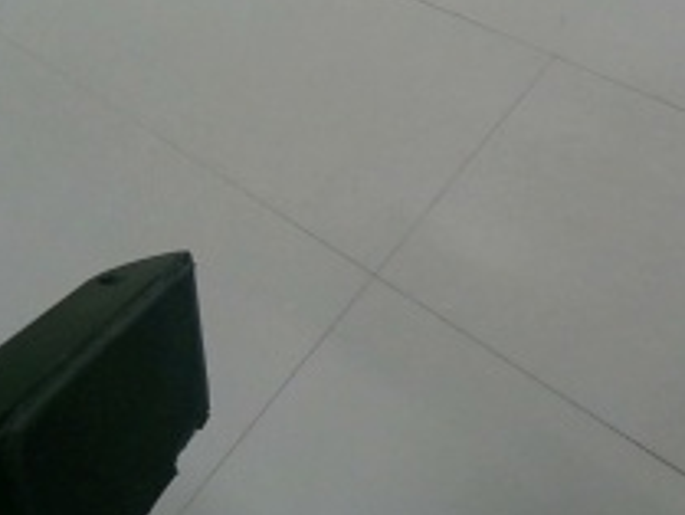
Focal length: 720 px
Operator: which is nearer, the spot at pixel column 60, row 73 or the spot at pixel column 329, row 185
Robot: the spot at pixel column 329, row 185
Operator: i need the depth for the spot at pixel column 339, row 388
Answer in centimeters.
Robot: ~19.4 cm
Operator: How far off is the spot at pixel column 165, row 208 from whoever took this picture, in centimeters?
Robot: ~24.2 cm
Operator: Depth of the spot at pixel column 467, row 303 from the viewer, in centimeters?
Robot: ~19.3 cm
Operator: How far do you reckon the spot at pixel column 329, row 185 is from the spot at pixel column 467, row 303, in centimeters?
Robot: ~6.1 cm
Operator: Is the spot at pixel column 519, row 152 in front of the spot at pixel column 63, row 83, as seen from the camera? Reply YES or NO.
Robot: YES
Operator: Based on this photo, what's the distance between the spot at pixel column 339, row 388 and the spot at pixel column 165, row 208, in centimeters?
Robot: ~8.9 cm
